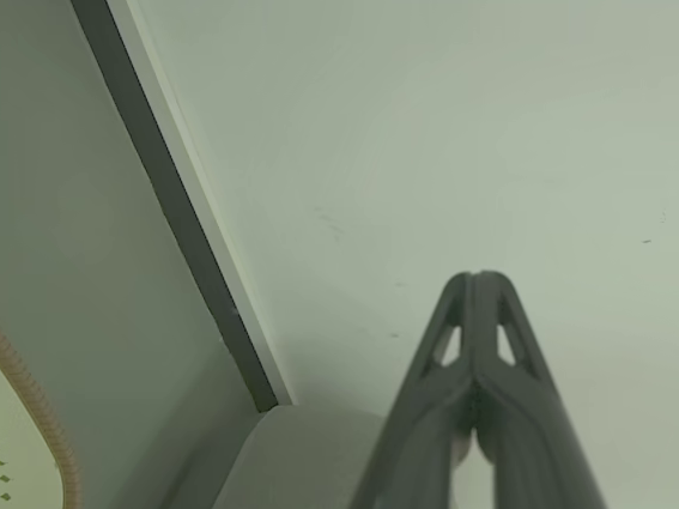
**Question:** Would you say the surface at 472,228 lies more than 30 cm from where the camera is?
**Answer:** yep

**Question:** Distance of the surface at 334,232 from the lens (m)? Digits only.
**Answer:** 0.707

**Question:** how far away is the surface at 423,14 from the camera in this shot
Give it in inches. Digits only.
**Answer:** 21.7

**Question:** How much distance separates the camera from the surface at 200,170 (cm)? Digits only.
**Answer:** 71.2

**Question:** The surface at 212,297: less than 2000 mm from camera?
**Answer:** yep

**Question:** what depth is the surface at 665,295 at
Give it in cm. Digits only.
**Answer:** 60.8

